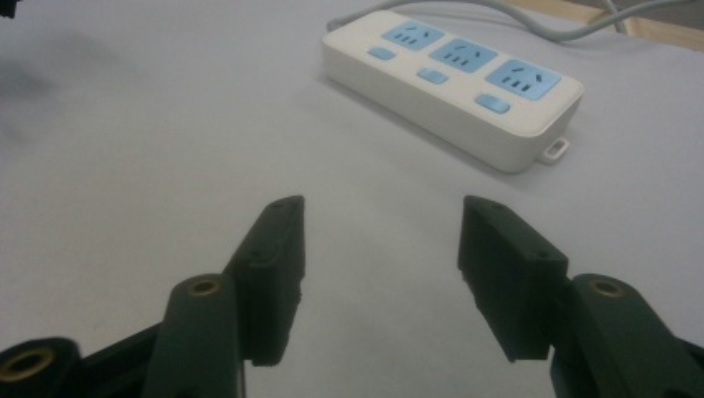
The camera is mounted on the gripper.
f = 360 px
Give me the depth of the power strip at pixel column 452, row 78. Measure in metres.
The power strip at pixel column 452, row 78 sits 0.216 m from the camera.

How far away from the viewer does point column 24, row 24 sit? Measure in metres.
The z-distance from the camera to point column 24, row 24 is 0.353 m.

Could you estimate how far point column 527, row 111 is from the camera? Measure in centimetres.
The camera is separated from point column 527, row 111 by 19.3 cm.

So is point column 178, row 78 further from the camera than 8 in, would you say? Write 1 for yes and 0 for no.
1

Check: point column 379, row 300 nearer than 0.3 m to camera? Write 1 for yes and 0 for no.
1

